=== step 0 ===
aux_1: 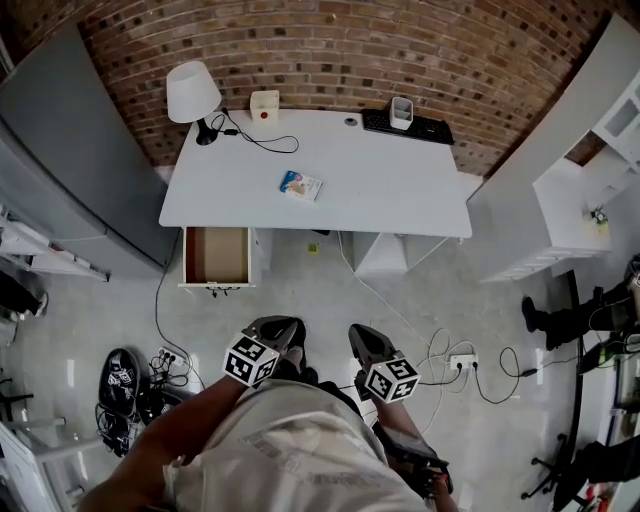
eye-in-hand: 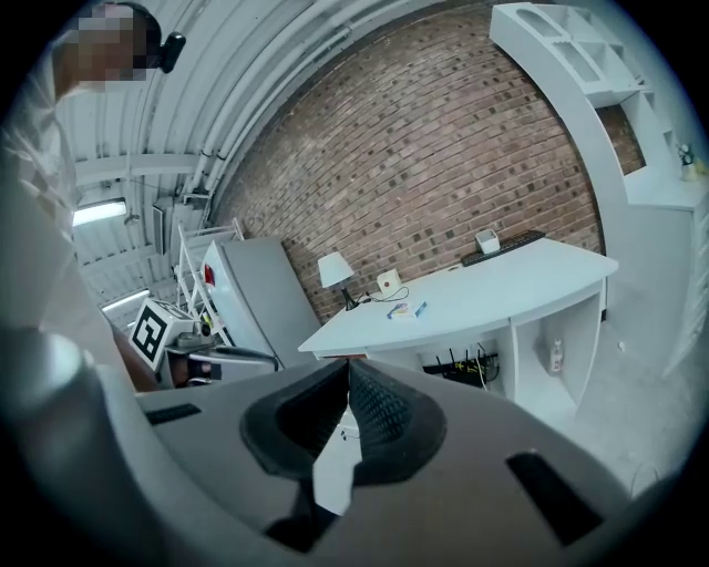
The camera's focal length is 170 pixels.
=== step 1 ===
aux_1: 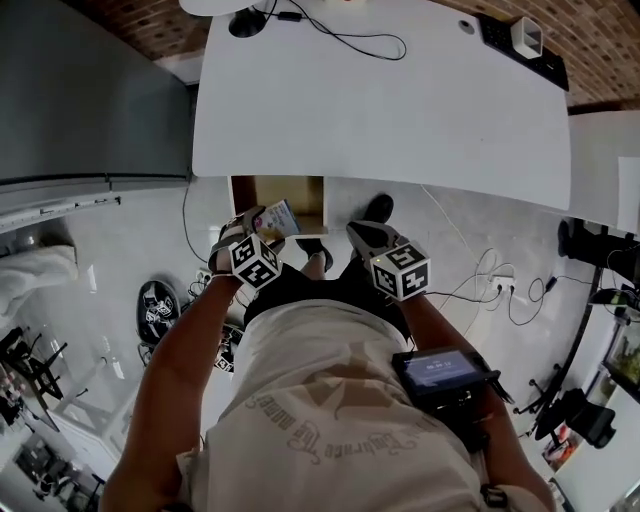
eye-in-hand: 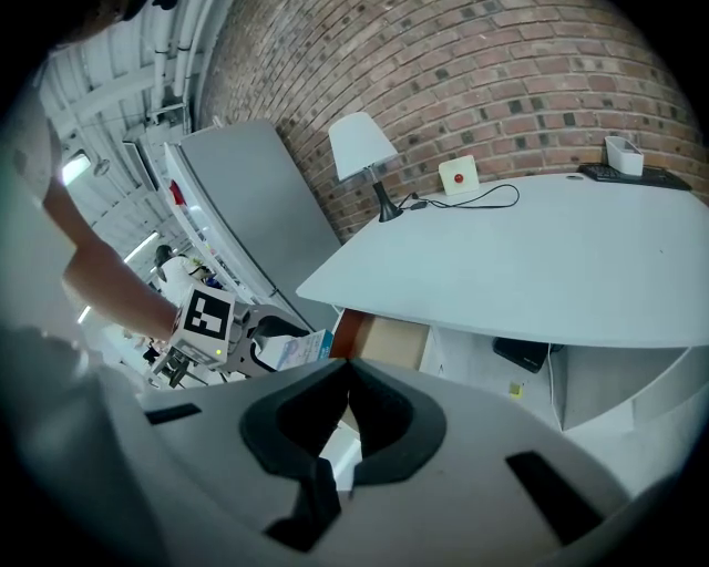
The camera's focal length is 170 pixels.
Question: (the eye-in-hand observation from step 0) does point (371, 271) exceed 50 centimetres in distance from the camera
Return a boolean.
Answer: True

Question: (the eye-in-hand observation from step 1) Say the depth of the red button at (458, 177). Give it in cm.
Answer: Maybe 43.3 centimetres.

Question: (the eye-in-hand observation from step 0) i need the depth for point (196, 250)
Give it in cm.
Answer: The camera is 123.3 centimetres from point (196, 250).

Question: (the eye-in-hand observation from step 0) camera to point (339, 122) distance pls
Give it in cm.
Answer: I'd say 90.6 centimetres.

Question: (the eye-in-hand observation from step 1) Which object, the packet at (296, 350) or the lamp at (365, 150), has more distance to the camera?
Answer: The lamp sits farther back.

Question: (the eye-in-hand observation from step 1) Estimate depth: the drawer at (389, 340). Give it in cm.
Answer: It's 48.6 centimetres away.

